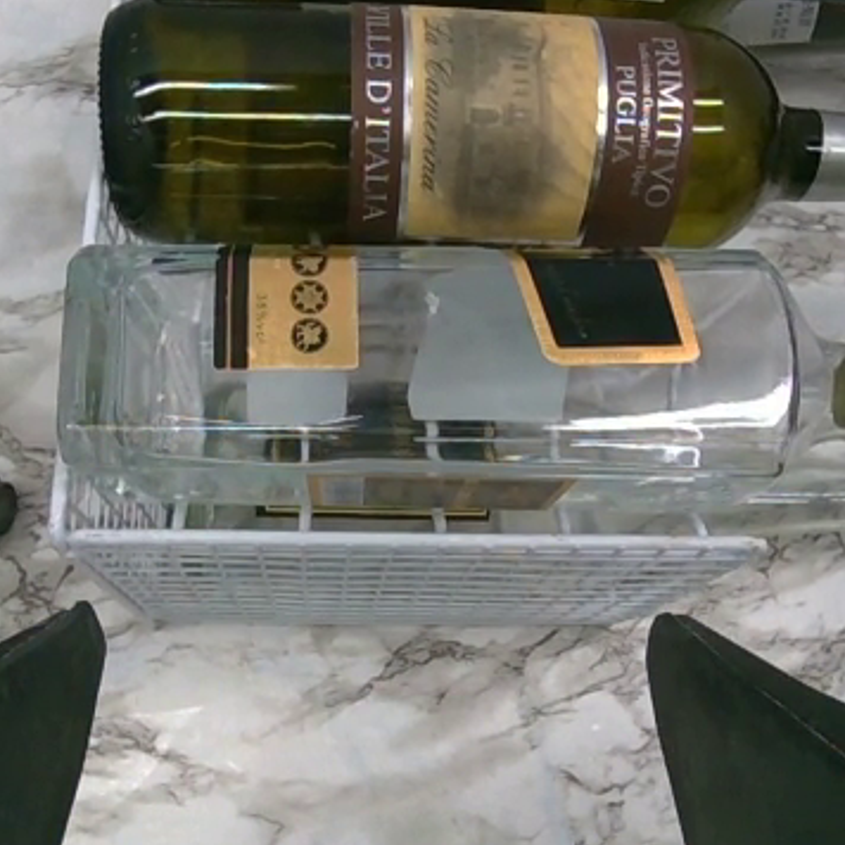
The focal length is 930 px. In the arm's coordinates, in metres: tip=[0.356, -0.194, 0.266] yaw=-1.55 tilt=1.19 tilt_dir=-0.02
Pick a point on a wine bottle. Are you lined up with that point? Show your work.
Wine bottle: pixel (257, 124)
Where the gripper would land if lowered vertically: (343, 746)
Error right in the picture ~ -0.031 m
Error up in the picture ~ 0.159 m
Picture right, in the arm's axes = (cos(yaw), sin(yaw)) = (cos(-1.55), sin(-1.55)) = (0.021, -1.000)
Picture up, in the arm's axes = (-sin(yaw), cos(yaw)) = (1.000, 0.021)
Move = error right * picture right + error up * picture up = -0.031 * (0.021, -1.000) + 0.159 * (1.000, 0.021) = (0.158, 0.034) m
Goal = tip + move = (0.356, -0.194) + (0.158, 0.034) = (0.514, -0.160) m
Length of the move = sqrt(0.158**2 + 0.034**2) = 0.162 m
Lined up (within 0.02 m)? 0.162 >= 0.02, so no
